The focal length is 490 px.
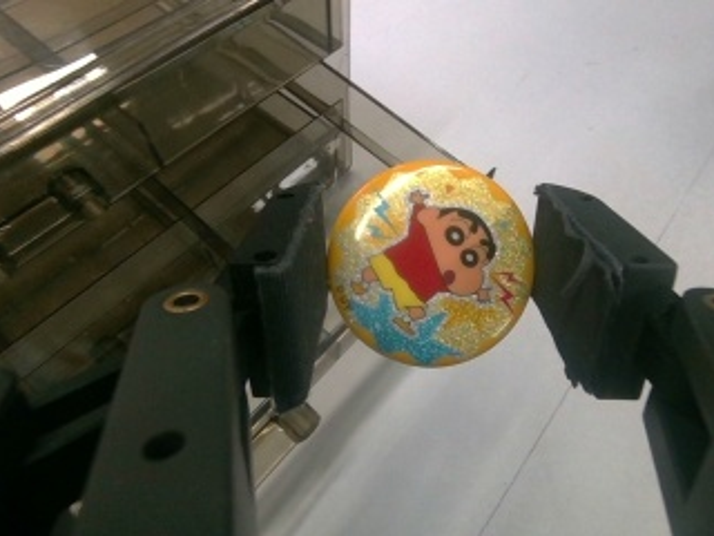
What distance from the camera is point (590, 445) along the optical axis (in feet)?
0.58

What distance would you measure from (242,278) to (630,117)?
270mm

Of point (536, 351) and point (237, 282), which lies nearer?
point (237, 282)

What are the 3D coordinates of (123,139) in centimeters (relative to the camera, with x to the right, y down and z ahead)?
(-6.1, -3.4, 13.3)

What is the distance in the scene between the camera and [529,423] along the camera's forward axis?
180mm

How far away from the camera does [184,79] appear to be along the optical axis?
138mm

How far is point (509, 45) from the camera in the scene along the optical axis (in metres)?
0.29

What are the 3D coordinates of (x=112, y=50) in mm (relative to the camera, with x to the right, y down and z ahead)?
(-65, -58, 135)

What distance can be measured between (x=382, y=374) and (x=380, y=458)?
3.1 cm

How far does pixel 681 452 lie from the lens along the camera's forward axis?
0.06m

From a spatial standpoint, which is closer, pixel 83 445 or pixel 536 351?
pixel 83 445

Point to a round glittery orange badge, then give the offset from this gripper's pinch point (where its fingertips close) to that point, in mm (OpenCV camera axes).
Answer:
[429, 264], offset (0, 4, -16)

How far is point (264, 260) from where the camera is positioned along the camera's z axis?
7.8cm

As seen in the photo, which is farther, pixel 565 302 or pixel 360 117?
pixel 360 117

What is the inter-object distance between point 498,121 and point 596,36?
0.11m

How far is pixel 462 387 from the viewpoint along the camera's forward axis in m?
0.19

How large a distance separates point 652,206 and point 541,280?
0.18 meters

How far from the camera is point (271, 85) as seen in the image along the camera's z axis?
0.539 ft
